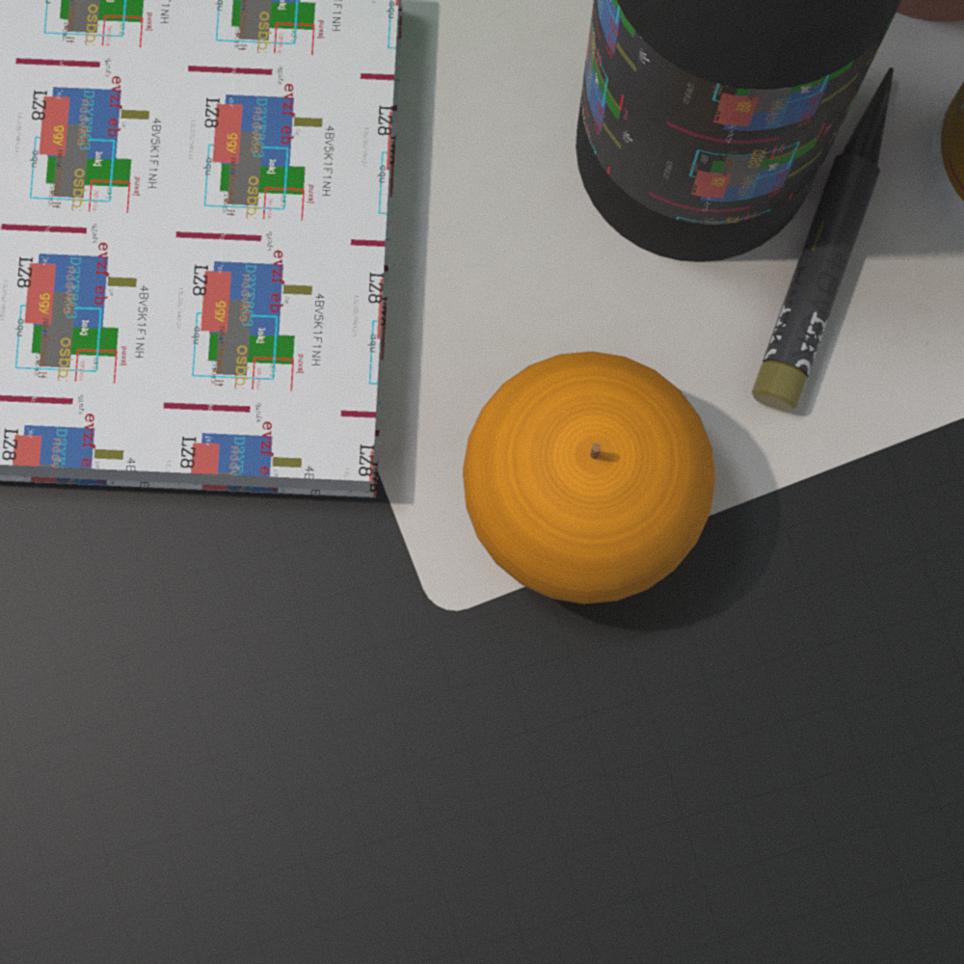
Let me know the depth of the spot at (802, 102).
54.5 cm.

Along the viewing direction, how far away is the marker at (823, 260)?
66.3 cm.

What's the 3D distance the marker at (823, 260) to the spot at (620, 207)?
6.4 cm.

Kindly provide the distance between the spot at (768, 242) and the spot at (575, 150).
6.7 cm.

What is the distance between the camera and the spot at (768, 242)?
68.0 cm.

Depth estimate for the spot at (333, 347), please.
64.5 cm.

